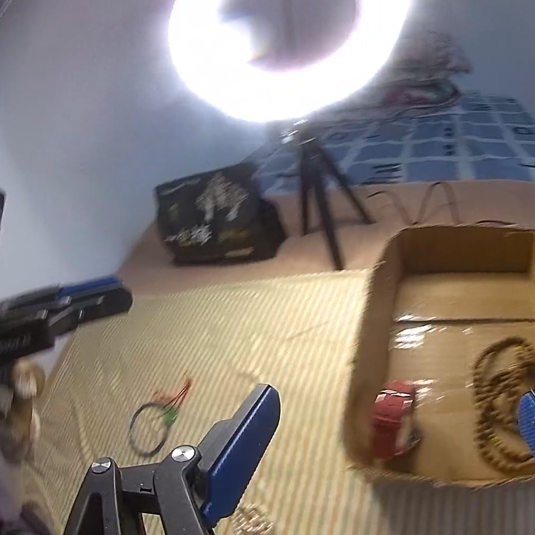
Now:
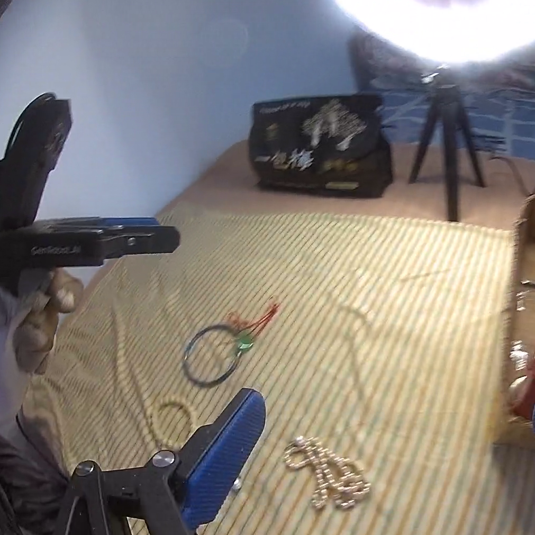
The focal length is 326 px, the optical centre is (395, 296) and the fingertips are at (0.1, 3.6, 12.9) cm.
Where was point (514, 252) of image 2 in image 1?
[366, 300]
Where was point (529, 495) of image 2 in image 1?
[411, 525]
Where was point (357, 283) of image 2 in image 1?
[251, 348]
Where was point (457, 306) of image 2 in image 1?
[335, 355]
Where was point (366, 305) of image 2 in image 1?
[259, 368]
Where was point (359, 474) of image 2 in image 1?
[263, 516]
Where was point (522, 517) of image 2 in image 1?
out of view
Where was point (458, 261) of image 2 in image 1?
[338, 310]
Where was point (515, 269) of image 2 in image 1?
[366, 318]
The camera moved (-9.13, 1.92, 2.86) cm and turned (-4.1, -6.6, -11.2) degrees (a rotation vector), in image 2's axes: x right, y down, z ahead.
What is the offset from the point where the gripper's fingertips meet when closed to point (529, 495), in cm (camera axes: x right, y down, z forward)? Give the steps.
In image 1: (411, 525)
Lens distortion: too large to triangulate
Depth by eye: about 18.6 cm
Right of the camera: about 9.5 cm
Down from the camera: about 14.1 cm
Offset = (right, down, depth) - fingertips = (9.5, 14.1, 18.6) - (0.1, 3.6, 12.9) = (9.4, 10.5, 5.7) cm
Between the fingers? no
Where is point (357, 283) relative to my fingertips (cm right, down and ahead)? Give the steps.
In image 1: (251, 348)
Lens distortion: too large to triangulate
Depth by eye: about 33.8 cm
Right of the camera = (x - centre x) * depth / focal length = (357 - 395) * 33.8 / 326 = -3.9 cm
Down from the camera = (y - centre y) * depth / focal length = (283 - 296) * 33.8 / 326 = -1.3 cm
Offset = (right, down, depth) - fingertips = (-3.9, -1.3, 33.8) - (0.1, 3.6, 12.9) = (-4.0, -4.9, 20.9) cm
Between the fingers? no
